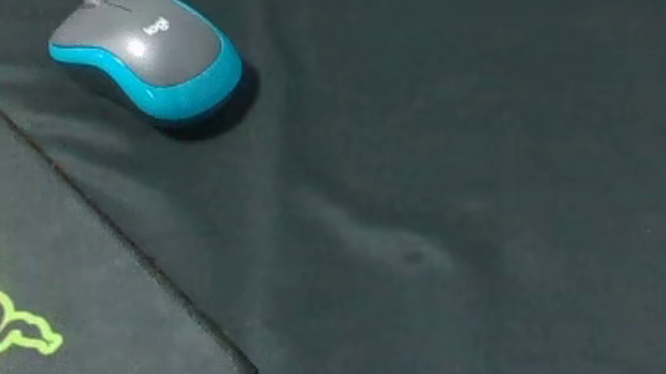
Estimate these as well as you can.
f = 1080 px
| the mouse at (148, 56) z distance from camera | 463 millimetres |
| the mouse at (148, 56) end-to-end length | 80 millimetres |
